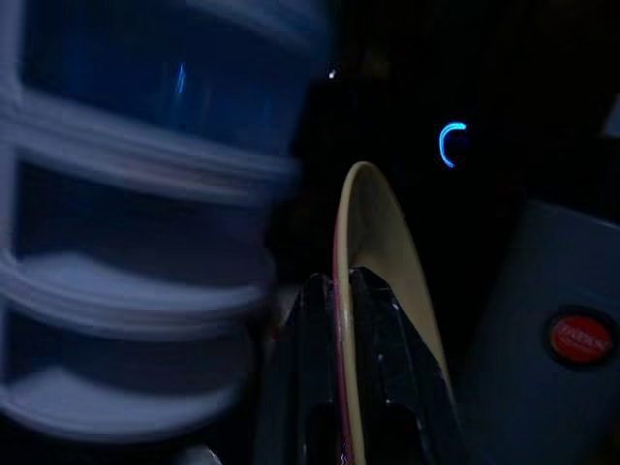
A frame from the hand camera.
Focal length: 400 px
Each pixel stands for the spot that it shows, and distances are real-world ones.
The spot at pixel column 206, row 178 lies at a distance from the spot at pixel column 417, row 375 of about 22.3 cm.
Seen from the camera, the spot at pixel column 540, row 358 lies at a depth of 30.3 cm.
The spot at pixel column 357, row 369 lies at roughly 7.2 cm from the camera.
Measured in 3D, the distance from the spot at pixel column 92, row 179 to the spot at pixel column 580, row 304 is 34.8 cm.
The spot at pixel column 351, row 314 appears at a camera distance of 8.1 cm.
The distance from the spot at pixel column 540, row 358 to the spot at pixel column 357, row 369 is 29.7 cm.
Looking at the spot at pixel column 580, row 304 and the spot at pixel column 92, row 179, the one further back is the spot at pixel column 580, row 304.
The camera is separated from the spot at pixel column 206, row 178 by 26.4 cm.
